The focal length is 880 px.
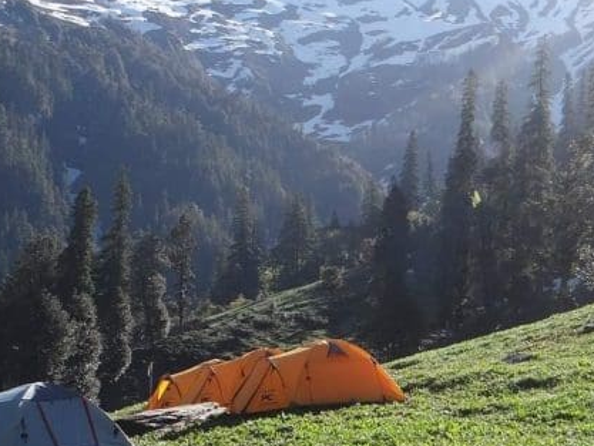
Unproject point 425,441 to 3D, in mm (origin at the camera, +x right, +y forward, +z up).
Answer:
(3075, 20691, -5232)

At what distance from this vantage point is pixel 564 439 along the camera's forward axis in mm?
19615

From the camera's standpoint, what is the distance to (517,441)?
65.5ft

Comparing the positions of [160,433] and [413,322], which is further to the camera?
[413,322]

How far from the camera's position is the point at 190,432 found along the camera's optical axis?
24.4m

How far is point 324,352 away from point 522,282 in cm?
4969

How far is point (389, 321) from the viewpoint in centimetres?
7707

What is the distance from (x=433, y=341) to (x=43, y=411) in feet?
188

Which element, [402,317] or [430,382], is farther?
[402,317]

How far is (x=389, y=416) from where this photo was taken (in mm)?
24636

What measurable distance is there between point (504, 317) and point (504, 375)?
4619 cm

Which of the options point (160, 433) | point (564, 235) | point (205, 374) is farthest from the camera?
point (564, 235)

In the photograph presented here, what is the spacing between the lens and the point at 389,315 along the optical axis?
7747cm

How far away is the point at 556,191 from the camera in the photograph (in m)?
73.1

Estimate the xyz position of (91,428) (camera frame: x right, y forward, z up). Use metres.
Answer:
(-4.70, 20.26, -4.72)

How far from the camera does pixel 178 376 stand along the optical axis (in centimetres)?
3221

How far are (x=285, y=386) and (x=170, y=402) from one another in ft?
21.5

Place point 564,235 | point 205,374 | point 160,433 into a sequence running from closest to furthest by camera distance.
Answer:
1. point 160,433
2. point 205,374
3. point 564,235

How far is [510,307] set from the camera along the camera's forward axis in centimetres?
7528

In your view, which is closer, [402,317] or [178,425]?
[178,425]

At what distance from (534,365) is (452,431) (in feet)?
33.3

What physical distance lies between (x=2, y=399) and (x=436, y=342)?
57.2 meters

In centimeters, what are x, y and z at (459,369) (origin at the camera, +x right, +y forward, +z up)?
(621, 3306, -561)
